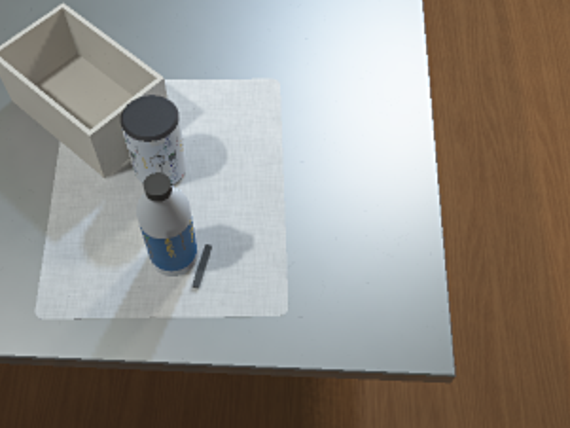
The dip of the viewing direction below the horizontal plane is 58 deg.
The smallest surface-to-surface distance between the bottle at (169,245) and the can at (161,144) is 7.3 centimetres.
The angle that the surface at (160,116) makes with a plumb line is 90 deg.
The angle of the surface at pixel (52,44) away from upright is 0 deg.
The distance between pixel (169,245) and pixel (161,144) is 13.8 centimetres.
